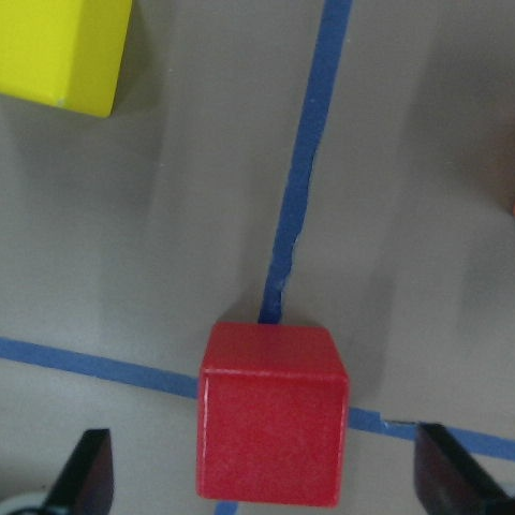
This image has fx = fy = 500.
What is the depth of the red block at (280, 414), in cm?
16.8
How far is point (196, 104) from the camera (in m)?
0.19
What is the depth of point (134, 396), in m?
0.22
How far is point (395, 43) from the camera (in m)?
0.18
